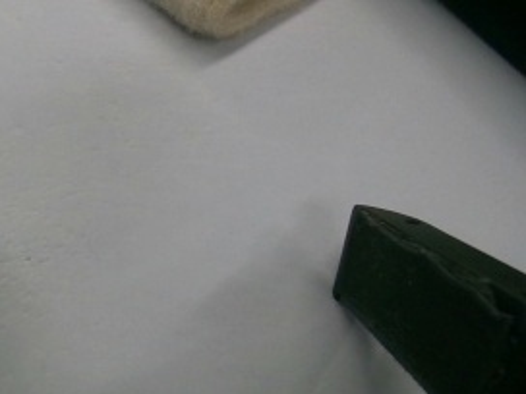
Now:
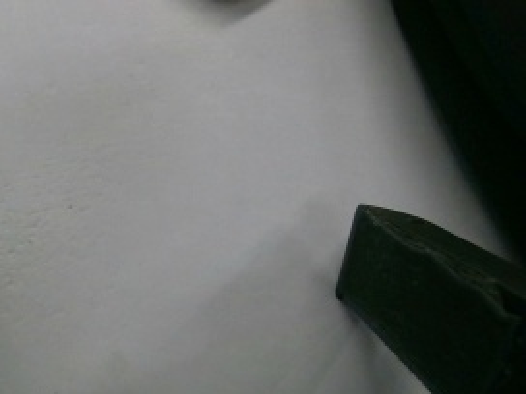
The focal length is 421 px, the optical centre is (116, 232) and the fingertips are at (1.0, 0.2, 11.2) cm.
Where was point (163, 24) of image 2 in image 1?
[140, 62]
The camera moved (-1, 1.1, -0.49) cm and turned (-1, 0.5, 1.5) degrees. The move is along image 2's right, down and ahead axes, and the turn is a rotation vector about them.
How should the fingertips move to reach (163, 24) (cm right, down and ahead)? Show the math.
Match in image 1: (140, 62)
Lens distortion: small
With the camera's turn undone = (140, 62) rotated by (1, -0.5, -1.5) degrees = (132, 53)
Disparity in x = 132 - 163 = -31 px
Pixels from centre = 132 - 116 = 16 px
Depth = (focal length × move right - pixels from centre × move ahead) / disparity = (421 × (-1) - 16 × (-0.49)) / (-31) = (-421 - (-7.84)) / (-31) = -413.16 / (-31) = 13.3 cm
Right of the camera = (x - centre x) × depth / focal length = (163 - 116) × 13.3 / 421 = 1.5 cm
Down from the camera = (y - centre y) × depth / focal length = (24 - 232) × 13.3 / 421 = -6.6 cm
From the fingertips = (right, down, depth) - fingertips = (1.5, -6.6, 13.3) - (1.0, 0.2, 11.2) = (0.5, -6.8, 2.1) cm
Would closing now pinch that exact spot? no
